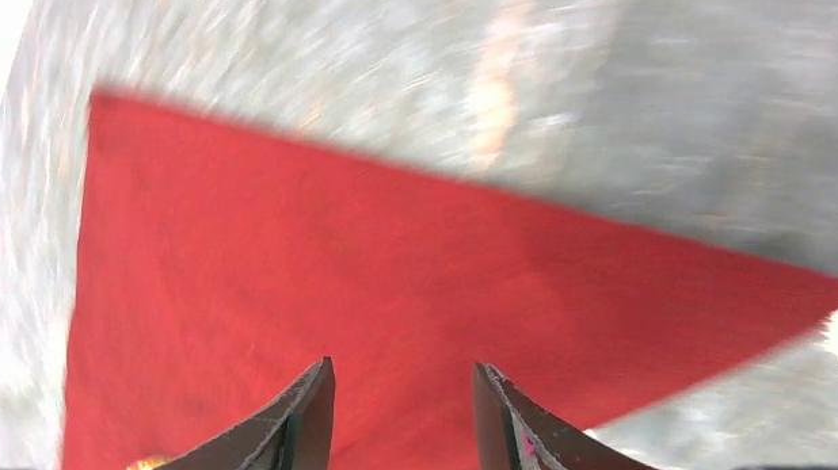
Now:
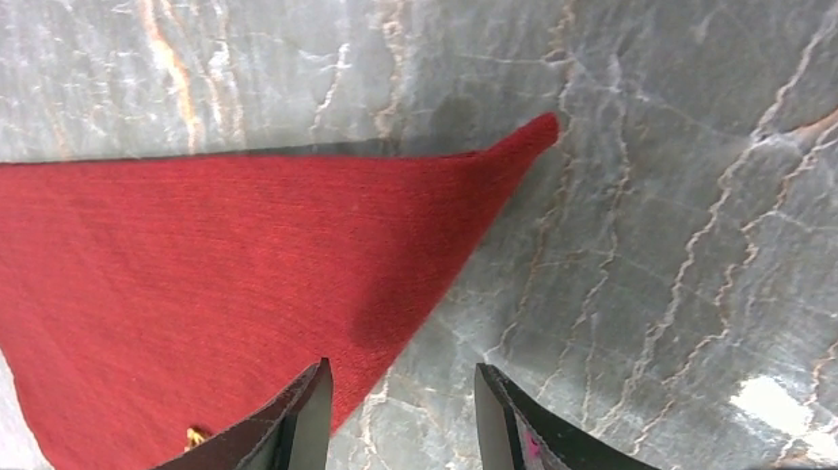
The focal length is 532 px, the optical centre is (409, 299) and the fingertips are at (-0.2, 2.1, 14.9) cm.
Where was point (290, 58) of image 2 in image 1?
[639, 146]
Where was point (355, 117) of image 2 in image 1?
[679, 209]
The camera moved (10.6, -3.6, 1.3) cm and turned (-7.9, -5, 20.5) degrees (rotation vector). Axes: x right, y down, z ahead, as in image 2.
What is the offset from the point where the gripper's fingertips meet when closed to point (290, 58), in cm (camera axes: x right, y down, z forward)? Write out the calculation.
Match in image 1: (639, 146)
Lens distortion: small
With the camera's turn undone = (639, 146) rotated by (7.9, 5, -20.5) degrees = (622, -33)
Parallax in x = 622 - 290 = 332 px
Pixels from centre = 622 - 409 = 213 px
Depth = (focal length * move right - pixels from centre * move ahead) / parallax = (532 * 10.6 - 213 * 1.3) / 332 = (5639.2 - 276.9) / 332 = 5362.3 / 332 = 16.2 cm
Right of the camera = (x - centre x) * depth / focal length = (290 - 409) * 16.2 / 532 = -3.6 cm
Down from the camera = (y - centre y) * depth / focal length = (58 - 299) * 16.2 / 532 = -7.3 cm
Offset = (right, down, depth) - fingertips = (-3.6, -7.3, 16.2) - (-0.2, 2.1, 14.9) = (-3.4, -9.4, 1.3) cm
If I closed now, would that point be between the fingertips? no
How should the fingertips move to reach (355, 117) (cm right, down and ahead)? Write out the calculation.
Match in image 1: (679, 209)
Lens distortion: small
With the camera's turn undone = (679, 209) rotated by (7.9, 5, -20.5) degrees = (686, 18)
Parallax in x = 686 - 355 = 331 px
Pixels from centre = 686 - 409 = 277 px
Depth = (focal length * move right - pixels from centre * move ahead) / parallax = (532 * 10.6 - 277 * 1.3) / 331 = (5639.2 - 360.1) / 331 = 5279.1 / 331 = 15.9 cm
Right of the camera = (x - centre x) * depth / focal length = (355 - 409) * 15.9 / 532 = -1.6 cm
Down from the camera = (y - centre y) * depth / focal length = (117 - 299) * 15.9 / 532 = -5.4 cm
Offset = (right, down, depth) - fingertips = (-1.6, -5.4, 15.9) - (-0.2, 2.1, 14.9) = (-1.4, -7.5, 1.0) cm
If I closed now, would that point be between the fingertips? no
